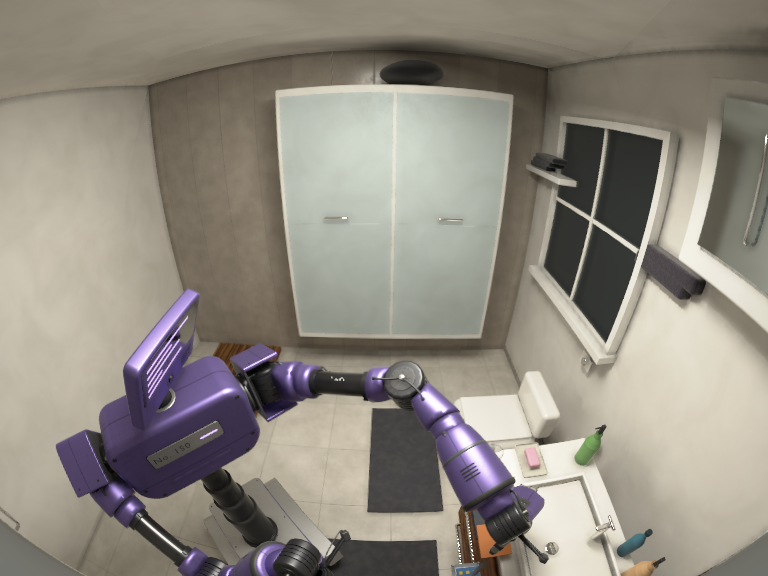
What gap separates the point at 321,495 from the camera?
1.874m

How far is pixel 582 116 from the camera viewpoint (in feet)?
5.357

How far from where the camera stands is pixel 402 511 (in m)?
1.772

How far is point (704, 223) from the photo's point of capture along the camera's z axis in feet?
2.234

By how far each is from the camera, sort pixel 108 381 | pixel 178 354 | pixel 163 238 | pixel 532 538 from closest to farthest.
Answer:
pixel 178 354 < pixel 532 538 < pixel 108 381 < pixel 163 238

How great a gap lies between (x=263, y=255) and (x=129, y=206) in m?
1.232

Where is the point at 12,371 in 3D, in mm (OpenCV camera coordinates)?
(-1997, 449, 957)

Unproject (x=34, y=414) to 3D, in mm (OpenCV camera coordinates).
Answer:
(-2000, 724, 1065)

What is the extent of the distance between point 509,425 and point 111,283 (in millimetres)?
2873

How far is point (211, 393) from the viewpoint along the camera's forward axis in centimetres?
84.9

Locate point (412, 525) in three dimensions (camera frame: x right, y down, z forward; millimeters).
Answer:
(175, 1455, 1697)

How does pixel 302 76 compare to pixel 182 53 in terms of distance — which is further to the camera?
pixel 302 76

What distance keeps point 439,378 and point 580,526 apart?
77.81 inches

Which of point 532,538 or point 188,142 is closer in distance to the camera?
point 532,538

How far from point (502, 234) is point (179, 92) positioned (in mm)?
2904

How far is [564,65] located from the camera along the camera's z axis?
67.16 inches

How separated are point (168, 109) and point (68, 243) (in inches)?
53.59

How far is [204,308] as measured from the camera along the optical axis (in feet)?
9.886

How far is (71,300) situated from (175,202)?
130.7 centimetres

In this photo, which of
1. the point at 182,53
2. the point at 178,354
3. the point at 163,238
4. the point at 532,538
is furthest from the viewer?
the point at 163,238

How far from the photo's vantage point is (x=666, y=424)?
98.6cm

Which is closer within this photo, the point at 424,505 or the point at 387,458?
the point at 424,505

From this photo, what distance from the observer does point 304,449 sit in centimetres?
219.4
